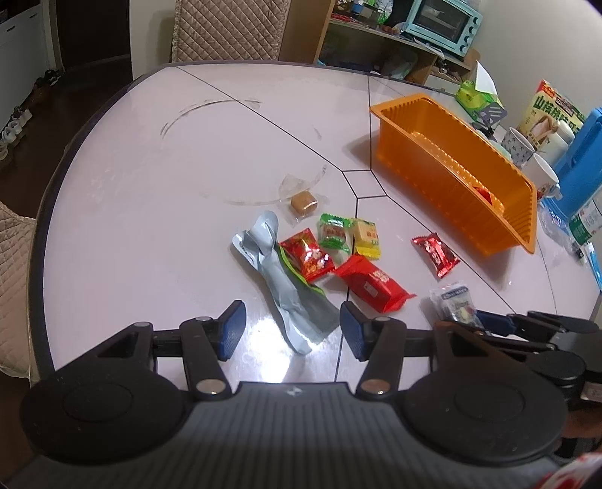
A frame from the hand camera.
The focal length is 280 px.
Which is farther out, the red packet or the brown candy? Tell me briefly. It's the brown candy.
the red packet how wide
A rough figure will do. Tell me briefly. Maybe 31mm.
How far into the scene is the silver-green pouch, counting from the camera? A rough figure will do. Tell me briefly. It's about 209mm away.
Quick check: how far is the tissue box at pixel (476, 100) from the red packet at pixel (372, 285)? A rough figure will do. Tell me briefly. I get 730mm.
